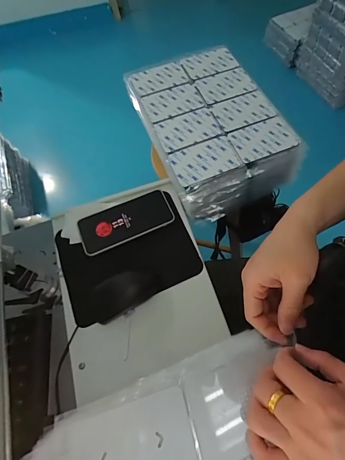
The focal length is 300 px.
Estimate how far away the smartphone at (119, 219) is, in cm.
54.6
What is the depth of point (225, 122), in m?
0.600
